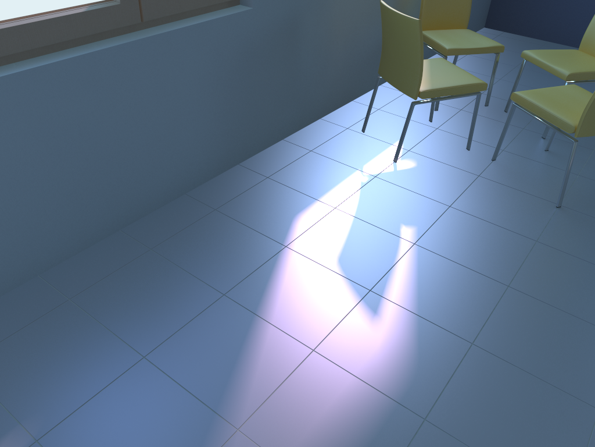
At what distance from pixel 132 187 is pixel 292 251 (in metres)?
0.68

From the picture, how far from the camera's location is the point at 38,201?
5.68 ft

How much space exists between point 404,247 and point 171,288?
3.03 ft

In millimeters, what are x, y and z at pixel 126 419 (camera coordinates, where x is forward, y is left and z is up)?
(1412, 467, -537)

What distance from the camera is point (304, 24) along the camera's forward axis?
8.30 ft

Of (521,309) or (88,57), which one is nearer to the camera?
(88,57)

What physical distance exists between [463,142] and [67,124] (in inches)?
80.2

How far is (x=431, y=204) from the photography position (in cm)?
233

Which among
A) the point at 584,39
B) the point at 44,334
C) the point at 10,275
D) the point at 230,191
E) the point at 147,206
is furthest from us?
the point at 584,39

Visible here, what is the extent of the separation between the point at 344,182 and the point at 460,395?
3.92 ft

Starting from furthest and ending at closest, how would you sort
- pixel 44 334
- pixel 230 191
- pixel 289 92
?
pixel 289 92 → pixel 230 191 → pixel 44 334

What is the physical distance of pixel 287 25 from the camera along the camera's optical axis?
243 cm

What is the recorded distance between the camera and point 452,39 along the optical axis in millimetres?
3111

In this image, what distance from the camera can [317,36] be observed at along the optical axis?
2.66 m

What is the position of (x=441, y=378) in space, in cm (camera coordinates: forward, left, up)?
(157, -44, -47)

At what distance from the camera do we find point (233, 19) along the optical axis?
2.13 m

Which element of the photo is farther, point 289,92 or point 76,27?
point 289,92

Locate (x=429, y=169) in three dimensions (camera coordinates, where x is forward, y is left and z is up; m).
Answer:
(2.59, -0.66, 0.27)

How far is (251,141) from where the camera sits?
8.38 ft

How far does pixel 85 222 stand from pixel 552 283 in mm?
1770

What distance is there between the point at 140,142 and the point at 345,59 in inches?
57.7

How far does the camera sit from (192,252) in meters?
1.99
